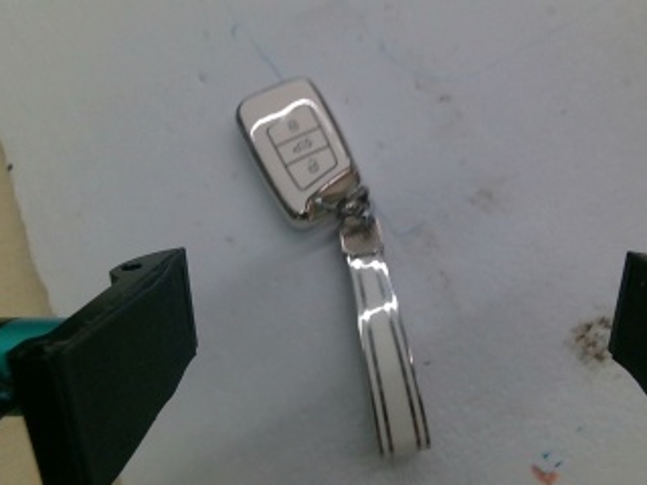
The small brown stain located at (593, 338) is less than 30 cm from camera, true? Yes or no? yes
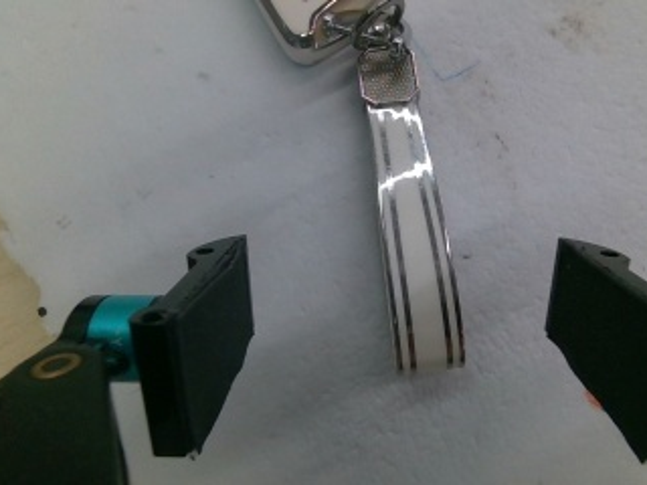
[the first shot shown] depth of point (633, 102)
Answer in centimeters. 20 cm
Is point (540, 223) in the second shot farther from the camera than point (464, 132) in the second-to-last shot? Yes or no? no
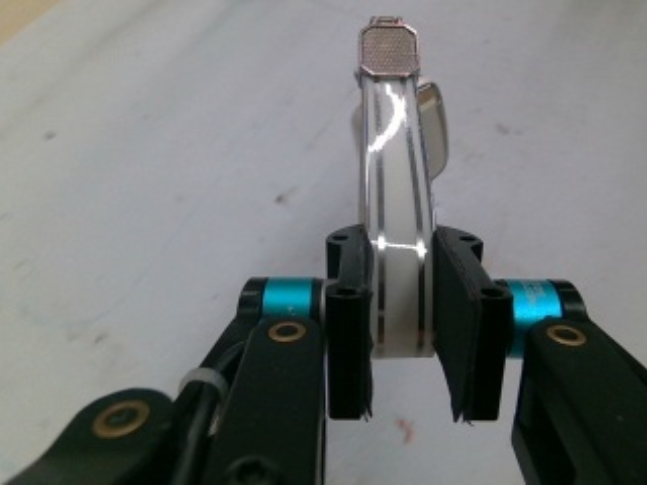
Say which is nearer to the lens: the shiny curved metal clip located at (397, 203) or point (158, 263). the shiny curved metal clip located at (397, 203)
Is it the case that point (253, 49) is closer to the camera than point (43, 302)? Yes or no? no
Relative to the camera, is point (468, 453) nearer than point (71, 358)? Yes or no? yes
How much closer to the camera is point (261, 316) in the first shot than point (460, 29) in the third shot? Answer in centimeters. 14 cm
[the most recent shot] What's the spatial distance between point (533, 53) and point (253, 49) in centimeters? 20 cm
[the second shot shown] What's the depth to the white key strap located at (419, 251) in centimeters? 12 cm
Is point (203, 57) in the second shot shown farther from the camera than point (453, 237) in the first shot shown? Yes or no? no
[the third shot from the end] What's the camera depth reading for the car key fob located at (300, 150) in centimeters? 20 cm
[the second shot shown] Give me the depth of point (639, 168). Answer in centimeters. 12 cm
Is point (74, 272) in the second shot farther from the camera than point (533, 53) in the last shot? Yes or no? no
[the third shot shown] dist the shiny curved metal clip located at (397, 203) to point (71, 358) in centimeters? 20 cm
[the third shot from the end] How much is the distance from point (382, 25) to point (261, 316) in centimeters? 16 cm
